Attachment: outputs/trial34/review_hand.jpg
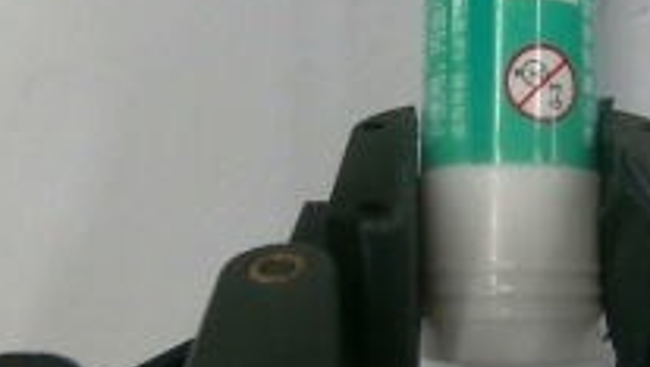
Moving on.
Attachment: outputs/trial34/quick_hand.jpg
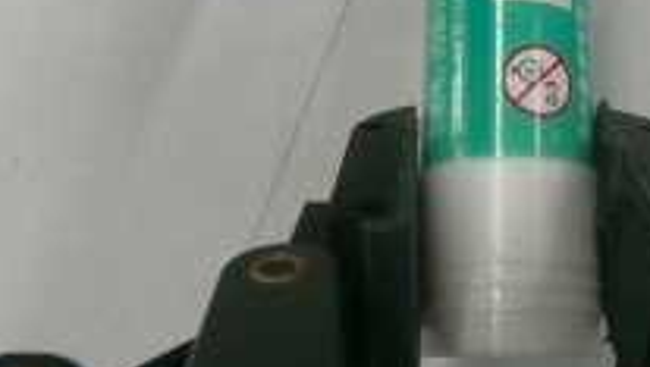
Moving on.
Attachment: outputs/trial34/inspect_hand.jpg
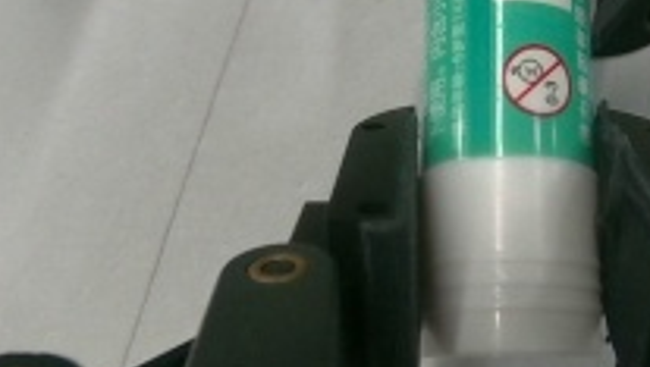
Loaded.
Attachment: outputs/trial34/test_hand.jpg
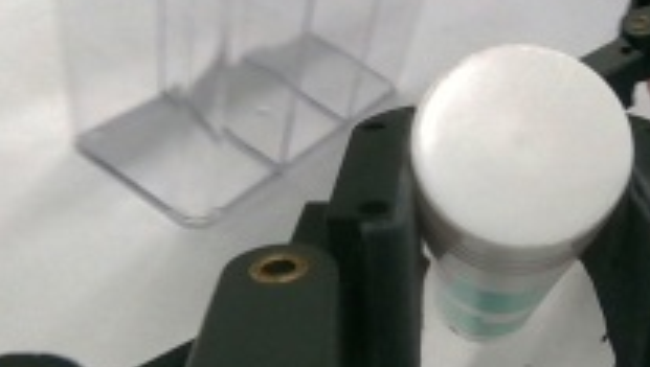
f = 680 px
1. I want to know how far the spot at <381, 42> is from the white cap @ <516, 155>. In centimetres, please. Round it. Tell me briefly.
Around 19 cm.
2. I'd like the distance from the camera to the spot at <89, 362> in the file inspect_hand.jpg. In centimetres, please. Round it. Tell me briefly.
Roughly 15 cm.
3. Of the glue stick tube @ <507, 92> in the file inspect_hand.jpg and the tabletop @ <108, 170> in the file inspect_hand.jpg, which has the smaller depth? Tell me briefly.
The nearer one is the glue stick tube.
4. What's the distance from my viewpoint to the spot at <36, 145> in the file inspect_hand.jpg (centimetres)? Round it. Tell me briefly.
16 cm.
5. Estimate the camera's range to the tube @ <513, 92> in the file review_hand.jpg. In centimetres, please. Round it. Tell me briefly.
Roughly 8 cm from the viewpoint.
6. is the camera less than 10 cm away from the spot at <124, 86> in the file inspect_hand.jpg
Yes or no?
No.
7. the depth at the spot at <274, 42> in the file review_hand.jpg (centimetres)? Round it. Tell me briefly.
Roughly 16 cm.
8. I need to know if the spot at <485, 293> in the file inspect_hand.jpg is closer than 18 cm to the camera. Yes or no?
Yes.
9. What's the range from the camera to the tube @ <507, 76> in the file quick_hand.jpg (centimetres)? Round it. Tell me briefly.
The depth is 8 cm.
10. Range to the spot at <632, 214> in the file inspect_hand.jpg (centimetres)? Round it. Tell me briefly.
About 7 cm.
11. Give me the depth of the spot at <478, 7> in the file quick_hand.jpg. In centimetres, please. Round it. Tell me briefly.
The spot at <478, 7> in the file quick_hand.jpg sits about 9 cm away.
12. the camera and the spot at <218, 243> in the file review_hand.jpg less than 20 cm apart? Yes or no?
Yes.
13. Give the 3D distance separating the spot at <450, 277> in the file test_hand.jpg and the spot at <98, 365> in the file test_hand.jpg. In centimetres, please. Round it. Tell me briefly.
12 cm or so.
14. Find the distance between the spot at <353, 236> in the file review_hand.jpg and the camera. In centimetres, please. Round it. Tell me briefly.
That's 8 cm.
